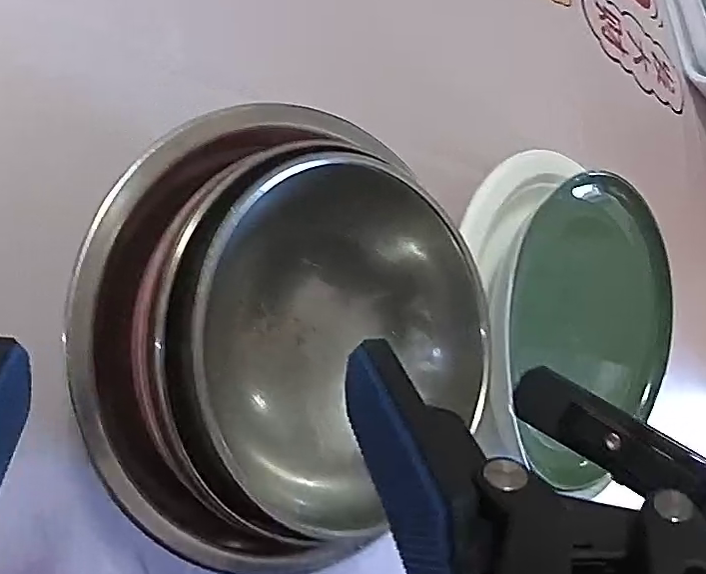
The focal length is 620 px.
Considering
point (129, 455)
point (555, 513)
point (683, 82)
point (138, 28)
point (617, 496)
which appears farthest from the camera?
point (683, 82)

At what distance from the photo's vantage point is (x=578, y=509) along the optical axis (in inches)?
3.46

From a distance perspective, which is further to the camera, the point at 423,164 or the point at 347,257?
the point at 423,164

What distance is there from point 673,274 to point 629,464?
39.0cm

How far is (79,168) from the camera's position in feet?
0.646

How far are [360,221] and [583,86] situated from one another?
330 mm

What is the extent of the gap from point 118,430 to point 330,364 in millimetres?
63

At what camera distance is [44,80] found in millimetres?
190

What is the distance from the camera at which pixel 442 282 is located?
7.72 inches

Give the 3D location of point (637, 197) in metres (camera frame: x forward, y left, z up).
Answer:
(0.344, -0.177, 0.046)

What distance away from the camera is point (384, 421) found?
10.4 cm

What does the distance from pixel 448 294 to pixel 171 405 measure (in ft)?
0.315

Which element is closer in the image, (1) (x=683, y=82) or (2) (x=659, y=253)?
(2) (x=659, y=253)

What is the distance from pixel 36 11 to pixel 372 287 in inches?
6.22

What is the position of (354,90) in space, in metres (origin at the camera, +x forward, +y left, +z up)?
(0.281, -0.003, 0.092)

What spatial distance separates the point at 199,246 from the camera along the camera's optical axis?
146 mm

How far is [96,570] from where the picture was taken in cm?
19.0

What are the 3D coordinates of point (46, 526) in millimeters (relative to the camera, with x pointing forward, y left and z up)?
(181, 98, -86)

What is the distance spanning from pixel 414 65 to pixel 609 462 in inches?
8.64

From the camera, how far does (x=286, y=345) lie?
6.67 inches

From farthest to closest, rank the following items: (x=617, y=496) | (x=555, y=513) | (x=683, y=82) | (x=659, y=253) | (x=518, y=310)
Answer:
(x=683, y=82)
(x=617, y=496)
(x=659, y=253)
(x=518, y=310)
(x=555, y=513)

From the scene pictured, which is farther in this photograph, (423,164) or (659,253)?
(659,253)

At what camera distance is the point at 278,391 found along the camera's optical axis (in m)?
0.165
